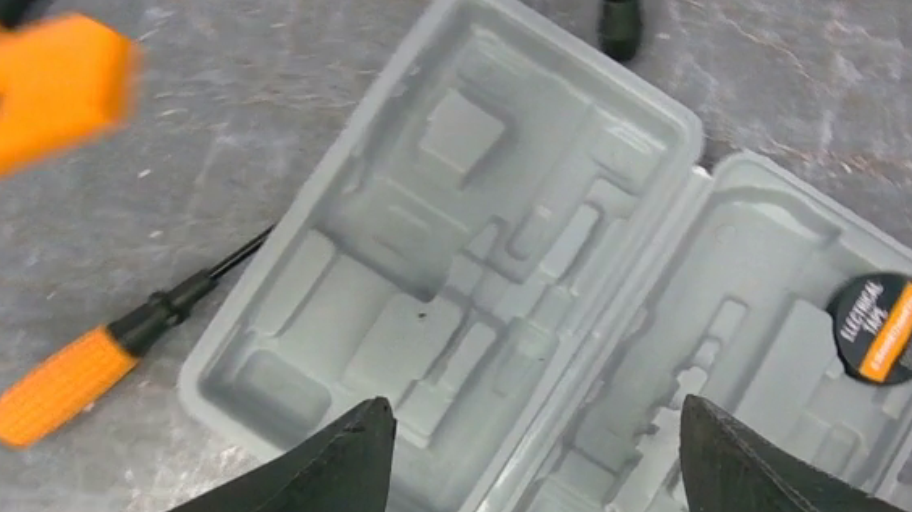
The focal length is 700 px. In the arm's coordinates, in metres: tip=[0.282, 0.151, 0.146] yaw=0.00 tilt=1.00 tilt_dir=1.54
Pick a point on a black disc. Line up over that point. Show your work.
Black disc: at (883, 328)
Spot straight below the gripper: (525, 412)
Offset right in the image ~ 0.143 m
Offset up in the image ~ 0.032 m
Image right, in the arm's axes = (cos(yaw), sin(yaw)) = (cos(0.00), sin(0.00)) = (1.000, 0.000)
Image up, in the arm's axes = (-sin(yaw), cos(yaw)) = (0.000, 1.000)
Move = offset right * image right + offset up * image up = 0.143 * (1.000, 0.000) + 0.032 * (0.000, 1.000) = (0.143, 0.032) m
Goal = tip + move = (0.282, 0.151) + (0.143, 0.032) = (0.425, 0.183) m
Distance to move = sqrt(0.143**2 + 0.032**2) = 0.147 m
Lined up already (within 0.02 m)? 0.147 >= 0.02, so no
